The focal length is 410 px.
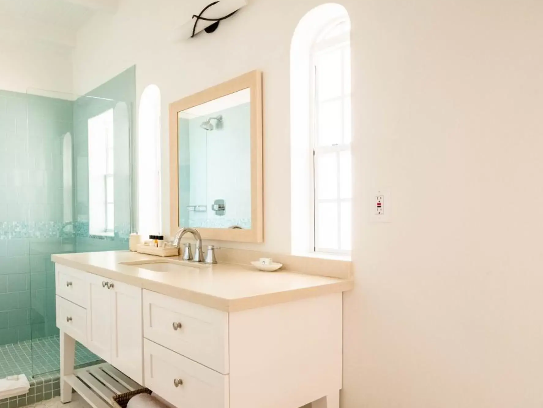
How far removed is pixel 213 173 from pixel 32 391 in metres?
1.79

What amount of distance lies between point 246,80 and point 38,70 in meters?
2.64

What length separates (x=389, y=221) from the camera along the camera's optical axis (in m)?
1.57

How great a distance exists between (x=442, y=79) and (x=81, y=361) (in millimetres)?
2734

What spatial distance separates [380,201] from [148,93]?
6.38 feet

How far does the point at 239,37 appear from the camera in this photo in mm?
2133

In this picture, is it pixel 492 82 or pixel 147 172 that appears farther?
pixel 147 172

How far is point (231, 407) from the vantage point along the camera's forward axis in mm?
1262

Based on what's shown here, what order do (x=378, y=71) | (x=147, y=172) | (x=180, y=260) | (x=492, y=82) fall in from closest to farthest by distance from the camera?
(x=492, y=82) → (x=378, y=71) → (x=180, y=260) → (x=147, y=172)

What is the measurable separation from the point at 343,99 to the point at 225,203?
0.79 meters

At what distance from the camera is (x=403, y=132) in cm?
154

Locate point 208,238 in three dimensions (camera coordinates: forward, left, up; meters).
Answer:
(2.33, 0.37, -0.20)

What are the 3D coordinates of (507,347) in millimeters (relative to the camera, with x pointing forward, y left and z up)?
(1312, -673, -420)

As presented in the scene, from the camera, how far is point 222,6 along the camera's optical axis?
2127 millimetres

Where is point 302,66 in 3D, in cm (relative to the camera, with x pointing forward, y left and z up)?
(195, -12, 62)

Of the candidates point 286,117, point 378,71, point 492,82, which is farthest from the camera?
point 286,117

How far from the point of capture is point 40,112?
297cm

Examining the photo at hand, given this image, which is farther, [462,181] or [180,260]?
[180,260]

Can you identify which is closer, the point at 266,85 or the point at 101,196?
the point at 266,85

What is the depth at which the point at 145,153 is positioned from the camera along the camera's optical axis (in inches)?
116

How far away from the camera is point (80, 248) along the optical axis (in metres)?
3.03

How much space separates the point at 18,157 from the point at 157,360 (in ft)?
8.06

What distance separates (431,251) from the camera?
1468 millimetres
